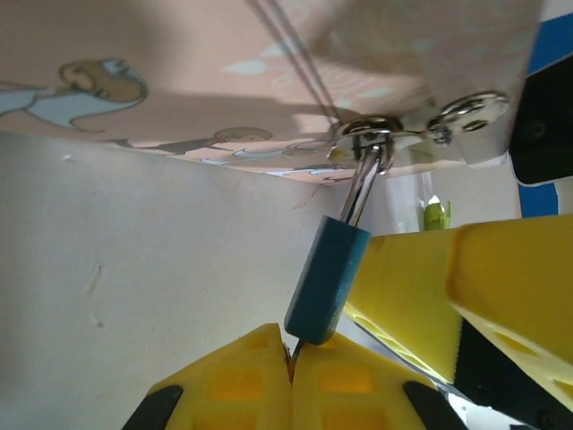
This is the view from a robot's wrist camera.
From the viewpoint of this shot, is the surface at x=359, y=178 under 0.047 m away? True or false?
false
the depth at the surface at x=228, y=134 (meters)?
roughly 0.086 m
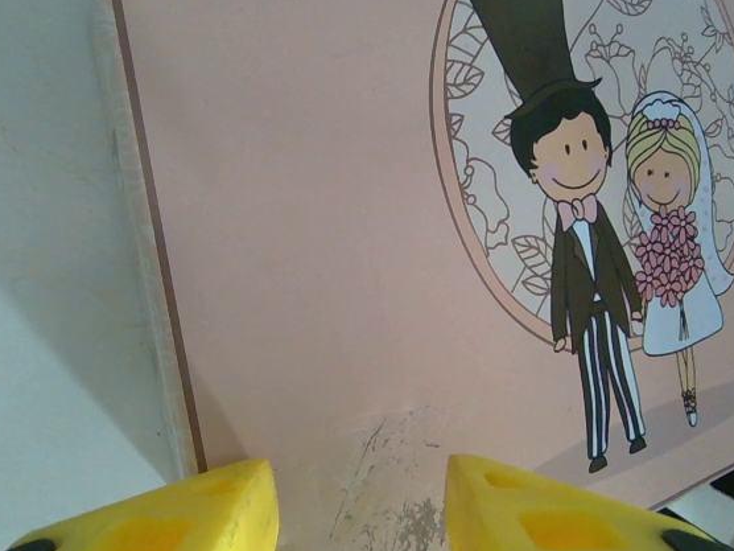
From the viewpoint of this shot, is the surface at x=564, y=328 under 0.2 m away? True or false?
true
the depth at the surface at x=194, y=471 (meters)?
roughly 0.087 m
